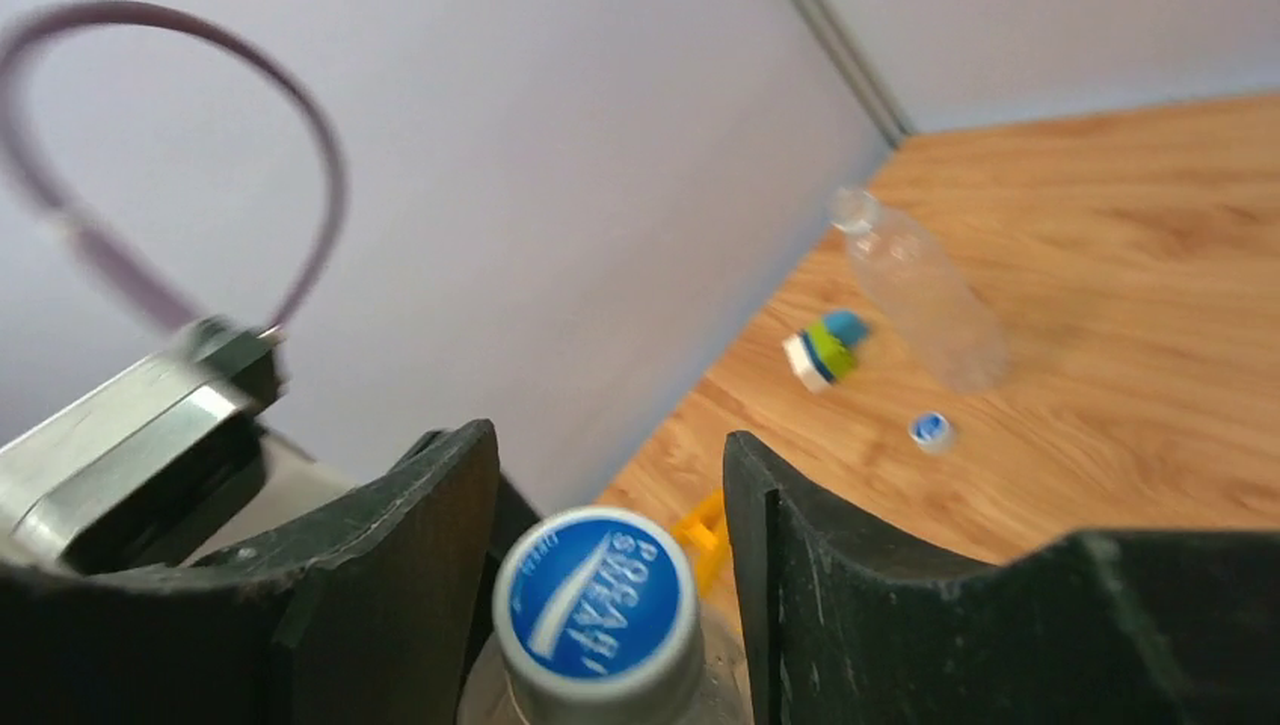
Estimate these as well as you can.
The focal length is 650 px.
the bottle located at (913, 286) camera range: 47 cm
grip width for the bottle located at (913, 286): 6 cm
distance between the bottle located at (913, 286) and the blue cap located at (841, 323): 20 cm
